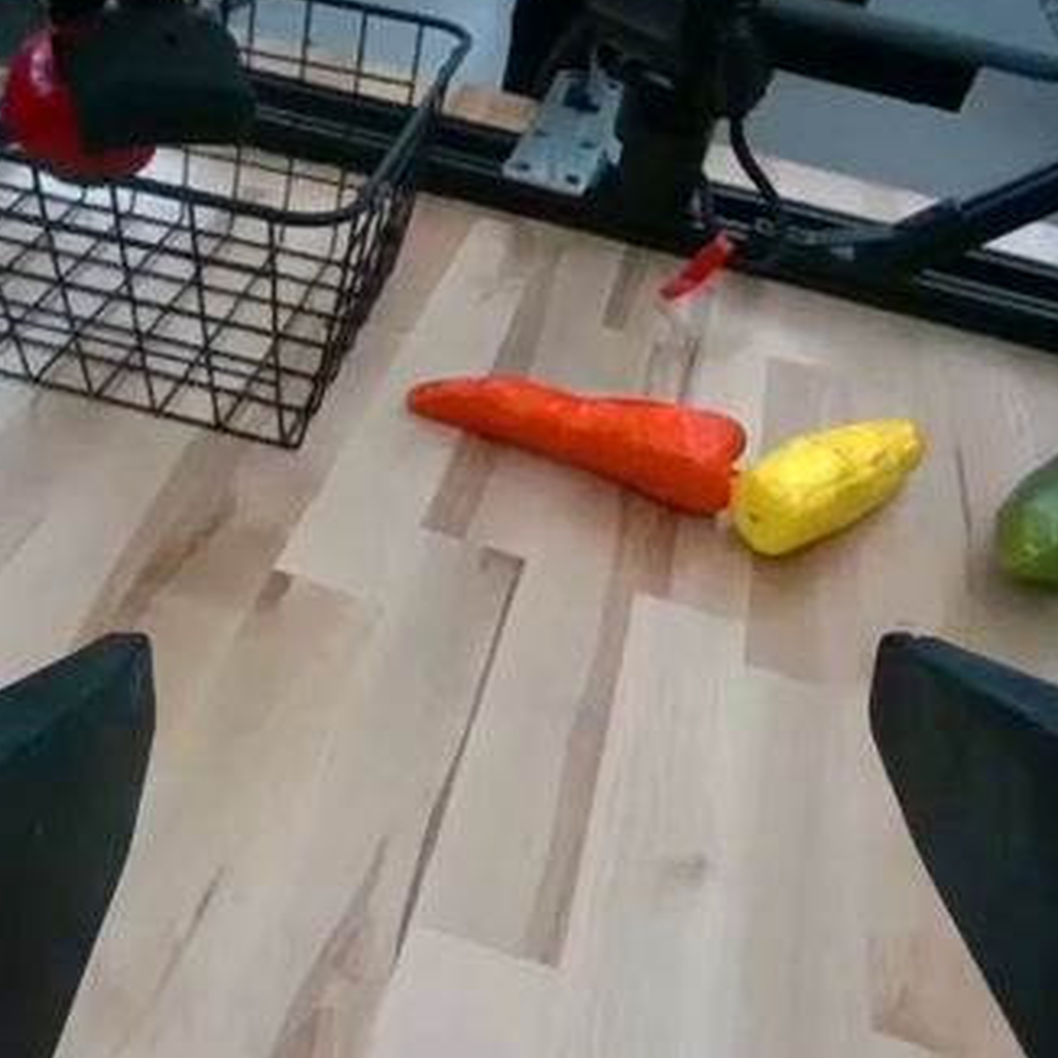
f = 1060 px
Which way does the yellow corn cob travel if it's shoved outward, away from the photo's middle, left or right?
Right
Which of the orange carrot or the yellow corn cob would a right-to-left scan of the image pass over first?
The yellow corn cob
